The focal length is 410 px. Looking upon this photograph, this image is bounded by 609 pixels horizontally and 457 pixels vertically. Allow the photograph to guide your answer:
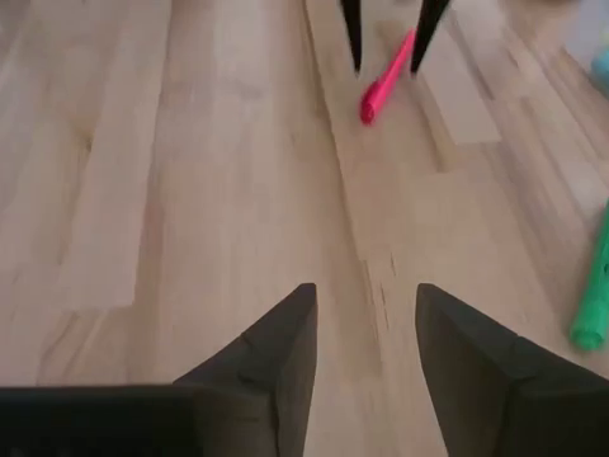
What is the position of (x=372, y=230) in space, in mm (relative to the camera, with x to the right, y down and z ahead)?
(45, 1, 273)

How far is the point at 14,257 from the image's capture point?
269 mm

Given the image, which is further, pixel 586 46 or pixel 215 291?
pixel 586 46

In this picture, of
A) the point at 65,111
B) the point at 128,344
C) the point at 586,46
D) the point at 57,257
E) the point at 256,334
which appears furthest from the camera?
the point at 586,46

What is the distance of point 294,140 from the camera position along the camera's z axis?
320 millimetres

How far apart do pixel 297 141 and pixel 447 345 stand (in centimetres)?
25.6

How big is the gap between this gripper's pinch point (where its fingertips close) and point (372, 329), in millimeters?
135

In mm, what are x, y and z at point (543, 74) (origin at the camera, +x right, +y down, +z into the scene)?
(218, -140, 359)

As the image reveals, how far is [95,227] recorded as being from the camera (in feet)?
0.917

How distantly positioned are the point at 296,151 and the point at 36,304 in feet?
0.632

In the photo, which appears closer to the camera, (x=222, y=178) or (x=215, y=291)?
(x=215, y=291)

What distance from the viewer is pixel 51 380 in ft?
0.743

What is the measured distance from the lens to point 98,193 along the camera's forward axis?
11.63 inches

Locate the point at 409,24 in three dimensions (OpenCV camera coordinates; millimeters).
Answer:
(105, -203, 404)

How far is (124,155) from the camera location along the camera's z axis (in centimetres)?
31.5

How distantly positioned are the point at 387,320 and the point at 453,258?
62 mm

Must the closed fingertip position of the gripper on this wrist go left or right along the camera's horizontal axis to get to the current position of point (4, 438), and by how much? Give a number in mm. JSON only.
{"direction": "left", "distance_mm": 44}

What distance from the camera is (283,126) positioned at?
1.079ft

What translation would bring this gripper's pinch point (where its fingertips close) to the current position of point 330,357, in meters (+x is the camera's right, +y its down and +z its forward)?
(-0.003, 0.052, 0.120)

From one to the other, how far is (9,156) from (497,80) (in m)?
0.398

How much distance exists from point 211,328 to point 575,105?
0.341m

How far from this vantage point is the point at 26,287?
0.257 m

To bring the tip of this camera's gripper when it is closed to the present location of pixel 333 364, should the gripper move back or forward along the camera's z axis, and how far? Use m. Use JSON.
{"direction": "forward", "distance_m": 0.117}

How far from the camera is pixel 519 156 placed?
12.03 inches

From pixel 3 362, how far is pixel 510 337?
26.2cm

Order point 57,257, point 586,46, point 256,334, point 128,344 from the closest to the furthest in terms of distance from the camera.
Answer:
point 256,334 → point 128,344 → point 57,257 → point 586,46

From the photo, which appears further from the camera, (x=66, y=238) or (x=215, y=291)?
(x=66, y=238)
